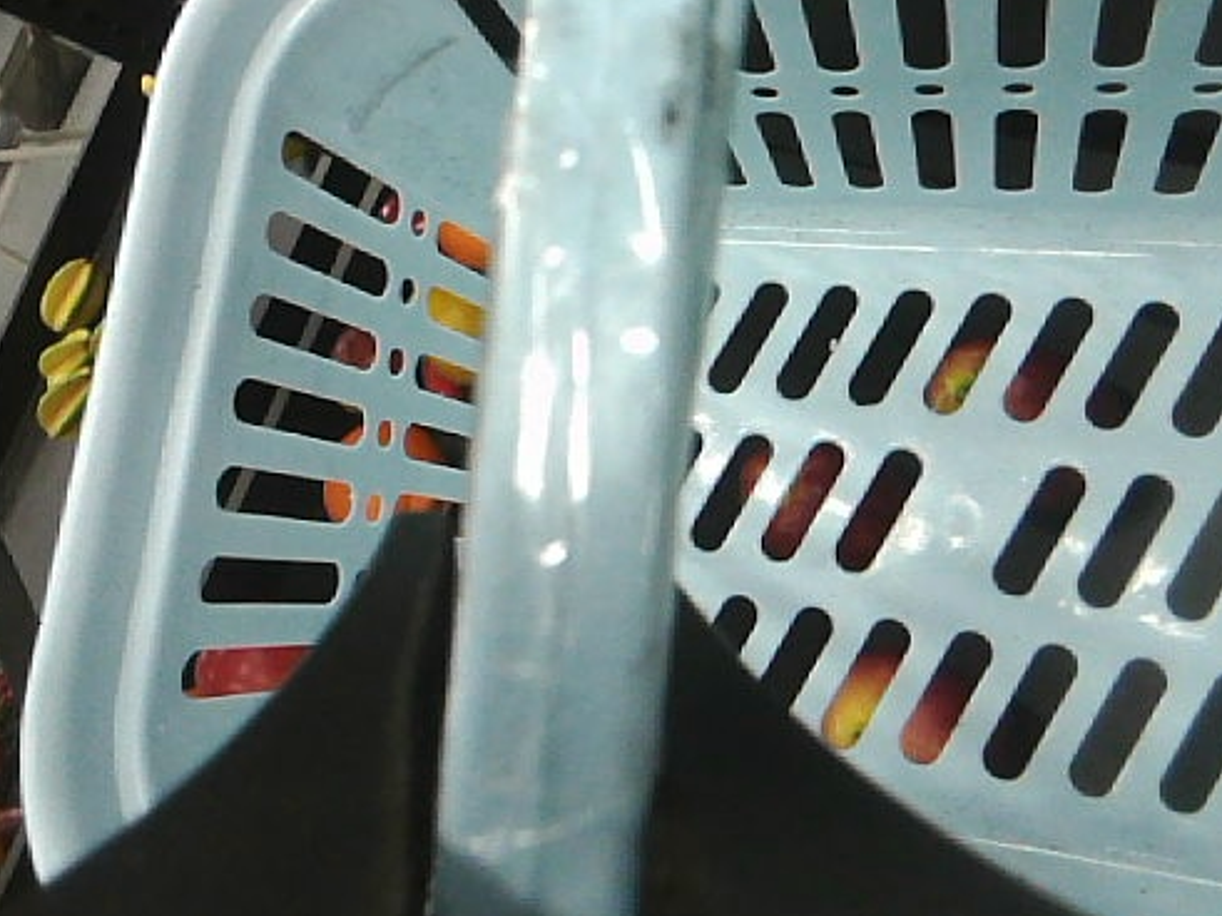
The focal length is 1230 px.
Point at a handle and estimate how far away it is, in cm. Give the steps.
Pixel: (606, 235)
Opposite edges: (491, 321), (701, 346)
Apparent size = √((701 − 491)² + (346 − 321)²) = 211 px
True size ≈ 1.5 cm
Depth = focal length × true size ÷ apparent size = 1230 × 1.5 ÷ 211 = 8.7 cm
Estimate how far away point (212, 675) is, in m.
0.248
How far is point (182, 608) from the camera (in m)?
0.223
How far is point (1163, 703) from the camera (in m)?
0.271
